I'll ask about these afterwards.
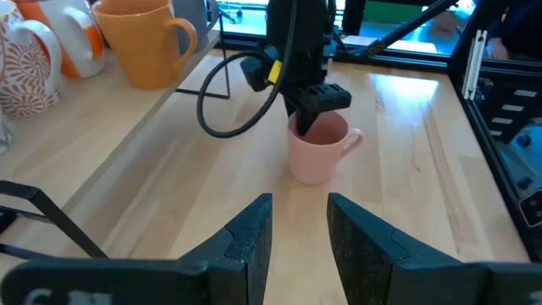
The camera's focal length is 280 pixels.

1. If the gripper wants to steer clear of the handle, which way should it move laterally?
Right
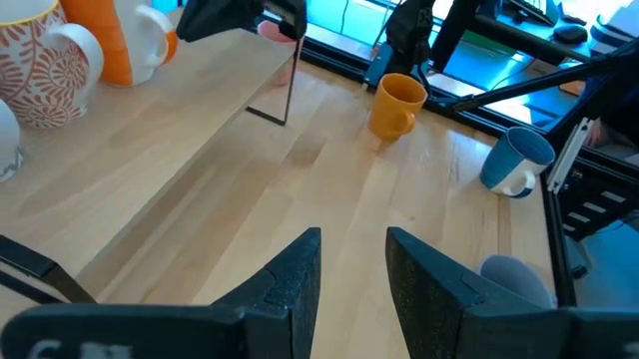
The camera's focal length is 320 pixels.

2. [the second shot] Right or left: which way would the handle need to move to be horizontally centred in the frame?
Right
